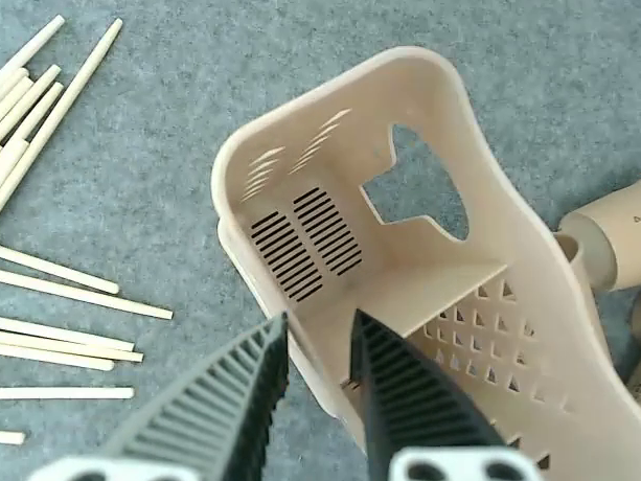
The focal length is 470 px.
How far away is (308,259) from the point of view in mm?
274

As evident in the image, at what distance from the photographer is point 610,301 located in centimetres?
34.9

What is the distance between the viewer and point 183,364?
0.855 feet

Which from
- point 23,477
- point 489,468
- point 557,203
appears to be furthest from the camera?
point 557,203

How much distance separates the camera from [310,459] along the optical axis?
277 millimetres

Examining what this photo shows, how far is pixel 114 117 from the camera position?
25.7 centimetres

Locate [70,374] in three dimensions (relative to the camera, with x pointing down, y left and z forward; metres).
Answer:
(0.069, 0.129, 0.245)

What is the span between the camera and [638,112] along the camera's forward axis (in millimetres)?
368

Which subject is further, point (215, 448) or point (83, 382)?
point (83, 382)

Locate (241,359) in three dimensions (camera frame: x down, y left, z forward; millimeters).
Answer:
(27, 18, 106)

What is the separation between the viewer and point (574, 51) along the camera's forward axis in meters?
0.353

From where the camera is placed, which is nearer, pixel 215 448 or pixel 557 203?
pixel 215 448

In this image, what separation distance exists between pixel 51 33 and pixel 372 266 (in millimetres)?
217

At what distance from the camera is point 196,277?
26.5cm

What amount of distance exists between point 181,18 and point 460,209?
20.8cm

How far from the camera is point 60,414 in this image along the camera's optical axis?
0.796 ft

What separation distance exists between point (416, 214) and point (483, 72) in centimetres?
11.4

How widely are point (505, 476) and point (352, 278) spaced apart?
213 mm

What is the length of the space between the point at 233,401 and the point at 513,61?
1.083 ft

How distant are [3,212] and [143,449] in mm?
211

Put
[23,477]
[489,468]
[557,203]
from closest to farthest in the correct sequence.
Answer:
[489,468], [23,477], [557,203]

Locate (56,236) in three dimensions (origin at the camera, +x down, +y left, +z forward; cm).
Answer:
(-0.2, 13.6, 24.6)

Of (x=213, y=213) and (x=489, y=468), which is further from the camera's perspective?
(x=213, y=213)
